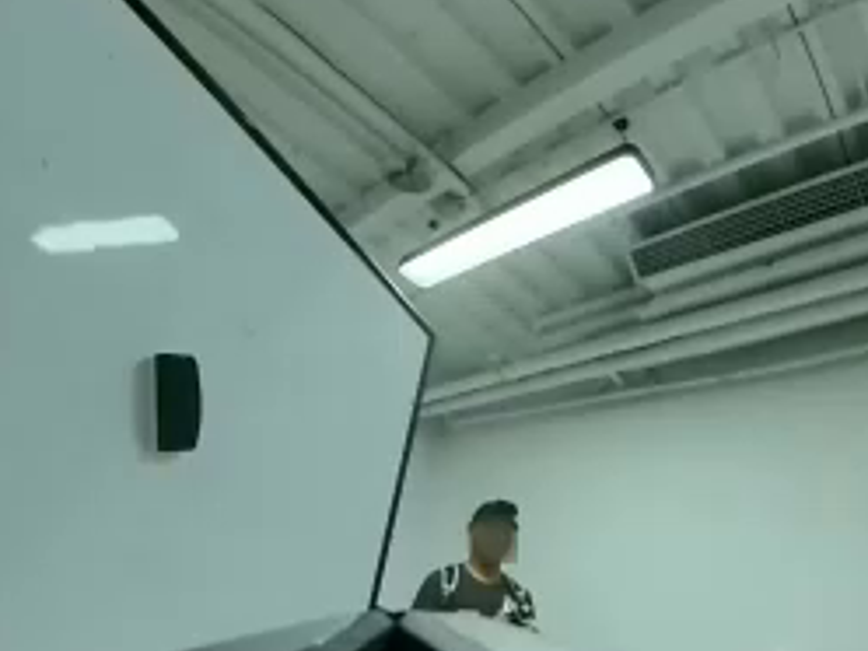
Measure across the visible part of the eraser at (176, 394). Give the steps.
Physical size: about 10.9 cm
Edge pixels: (176, 355), (176, 453)
Apparent size = 453 - 355 = 98 px
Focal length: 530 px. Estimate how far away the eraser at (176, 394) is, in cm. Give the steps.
Distance from the camera = focal length * physical size / apparent size = 530 * 10.9 / 98 = 58.9 cm
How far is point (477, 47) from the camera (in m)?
1.601
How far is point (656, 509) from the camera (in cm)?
221.4
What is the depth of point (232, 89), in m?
1.952
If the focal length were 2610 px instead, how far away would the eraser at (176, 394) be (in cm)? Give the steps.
Distance from the camera = focal length * physical size / apparent size = 2610 * 10.9 / 98 = 290.3 cm
